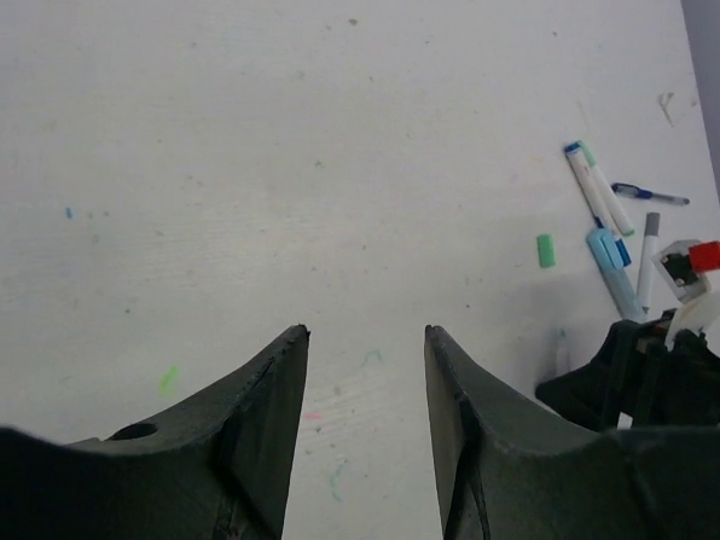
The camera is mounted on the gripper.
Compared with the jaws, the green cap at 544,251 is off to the right.
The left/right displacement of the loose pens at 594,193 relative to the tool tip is 21.8 cm right.
